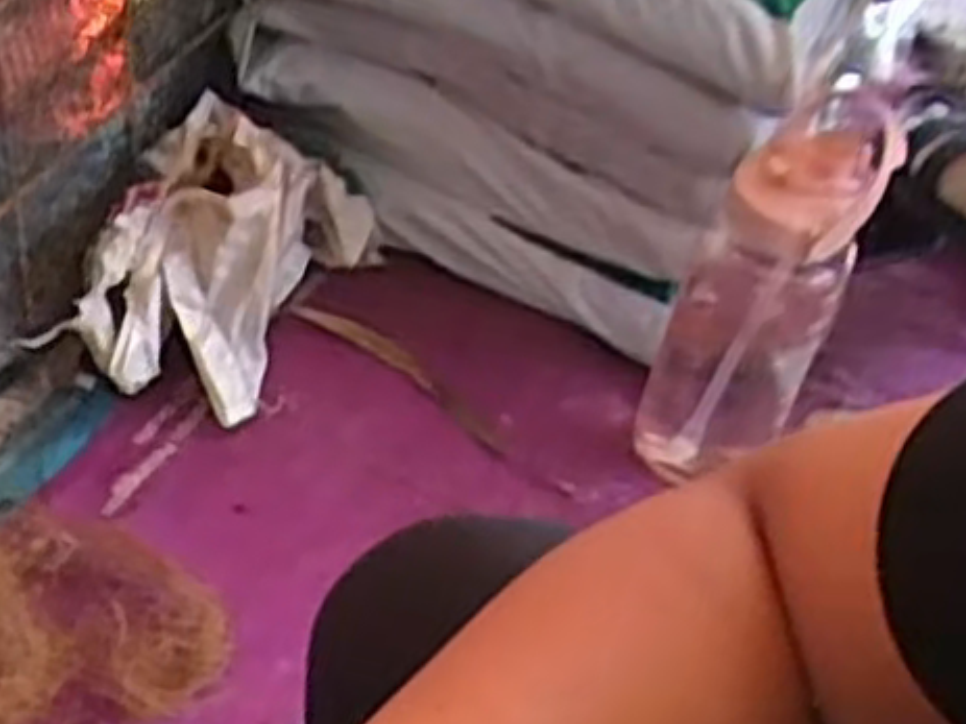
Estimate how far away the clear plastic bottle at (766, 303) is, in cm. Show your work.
Edges: (857, 75), (668, 482)
Real span ≈ 32.9 cm
Span in pixels = √((857 − 668)² + (482 − 75)²) = 449 px
Focal length ≈ 1450 px
Depth = focal length × real span / span in pixels = 1450 × 32.9 / 449 = 106.2 cm
